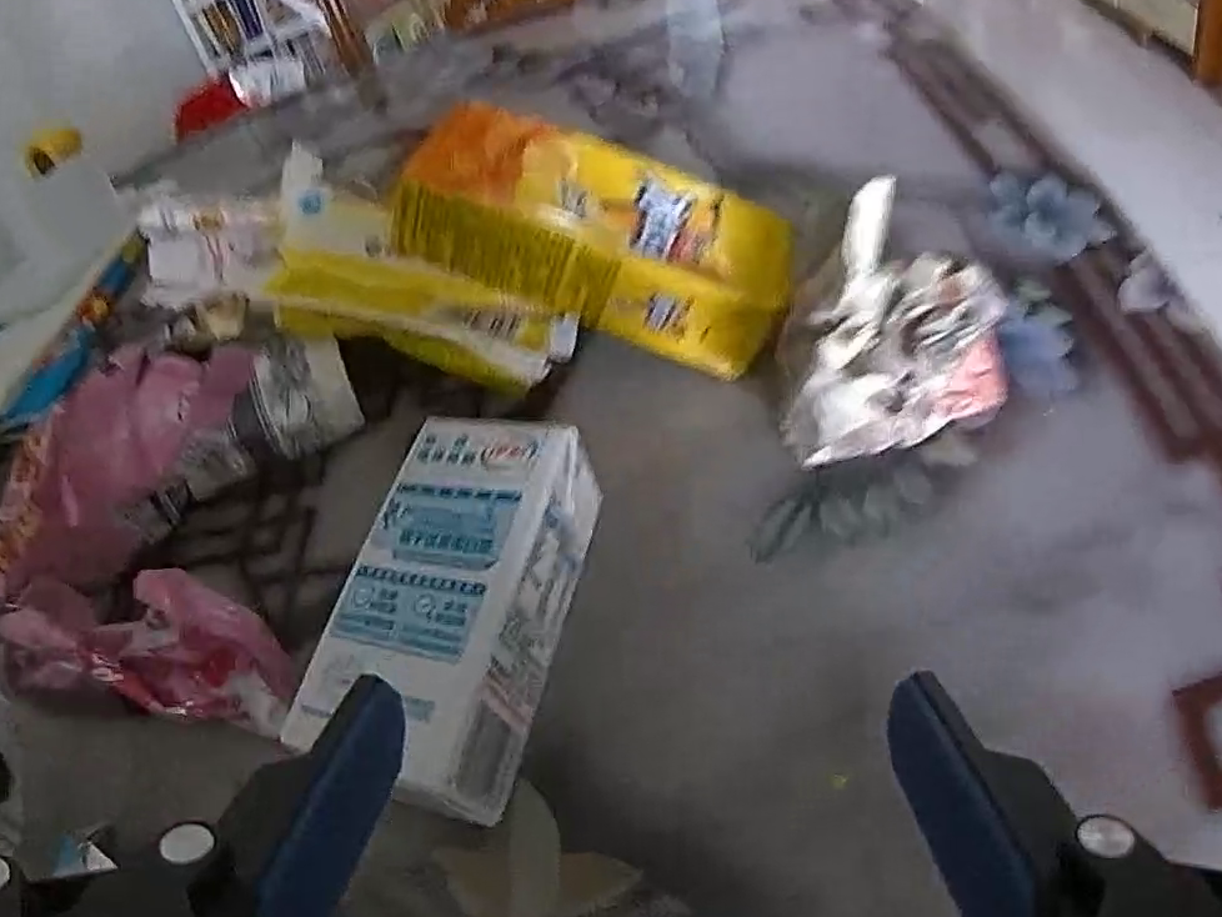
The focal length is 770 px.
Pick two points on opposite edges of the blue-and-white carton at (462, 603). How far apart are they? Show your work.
True span: about 6.2 cm
Edge pixels: (355, 560), (558, 643)
Apparent span = sqrt((558 - 355)^2 + (643 - 560)^2) = 219 px
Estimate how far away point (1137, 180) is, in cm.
145.8
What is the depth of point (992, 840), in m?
0.074
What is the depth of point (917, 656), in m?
0.195
